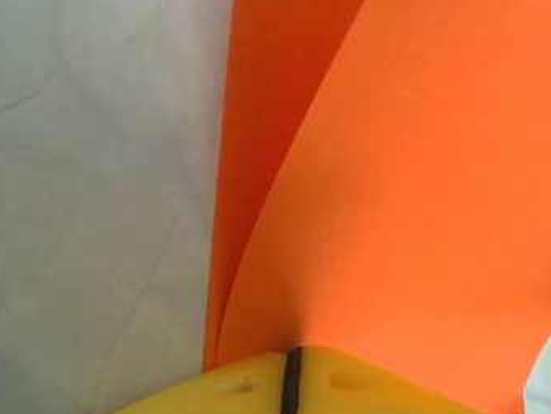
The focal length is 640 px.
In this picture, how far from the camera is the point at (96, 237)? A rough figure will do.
6 cm
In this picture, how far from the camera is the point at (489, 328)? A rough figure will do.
13 cm
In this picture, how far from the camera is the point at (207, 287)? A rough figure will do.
8 cm
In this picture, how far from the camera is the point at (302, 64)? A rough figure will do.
7 cm
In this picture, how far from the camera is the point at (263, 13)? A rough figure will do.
7 cm
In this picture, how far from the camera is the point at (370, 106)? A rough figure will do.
8 cm
